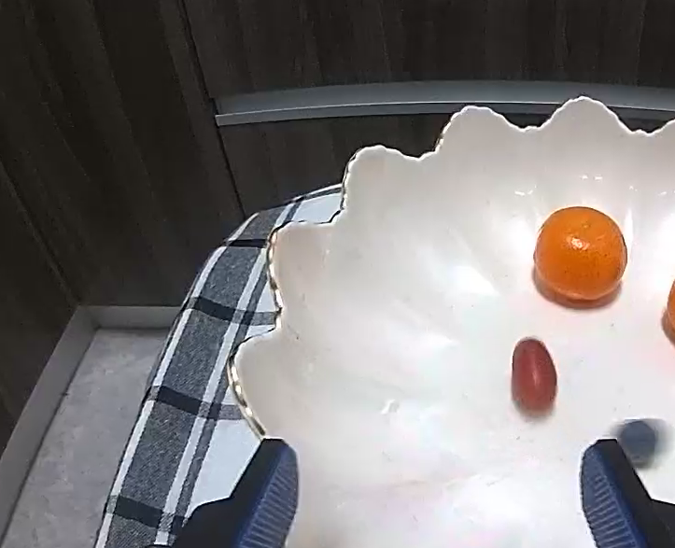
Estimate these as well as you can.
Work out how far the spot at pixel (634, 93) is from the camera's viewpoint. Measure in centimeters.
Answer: 52.1 cm.
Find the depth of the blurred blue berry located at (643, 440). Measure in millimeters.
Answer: The depth is 196 mm.
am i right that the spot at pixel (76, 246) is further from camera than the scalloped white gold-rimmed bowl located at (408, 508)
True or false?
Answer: true
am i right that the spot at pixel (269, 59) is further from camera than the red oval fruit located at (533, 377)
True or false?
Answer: true
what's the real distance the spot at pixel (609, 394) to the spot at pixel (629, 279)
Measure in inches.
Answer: ~2.8 in
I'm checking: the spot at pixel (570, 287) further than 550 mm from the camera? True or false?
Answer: false
